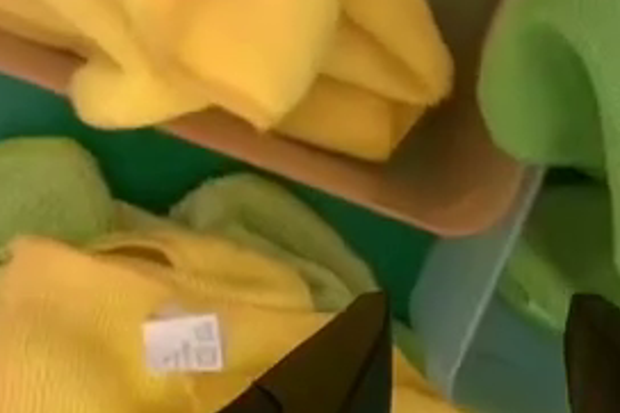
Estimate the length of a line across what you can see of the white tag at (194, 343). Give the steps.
True size ≈ 2.2 cm
Opposite edges: (144, 343), (222, 343)
Apparent size = 222 - 144 = 78 px
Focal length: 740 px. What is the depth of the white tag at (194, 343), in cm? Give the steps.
Distance = focal length * true size / apparent size = 740 * 2.2 / 78 = 20.9 cm
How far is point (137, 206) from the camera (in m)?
0.26
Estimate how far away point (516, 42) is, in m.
0.21
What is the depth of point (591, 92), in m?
0.21
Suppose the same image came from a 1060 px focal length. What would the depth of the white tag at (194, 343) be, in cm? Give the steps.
Distance = focal length * true size / apparent size = 1060 * 2.2 / 78 = 29.9 cm
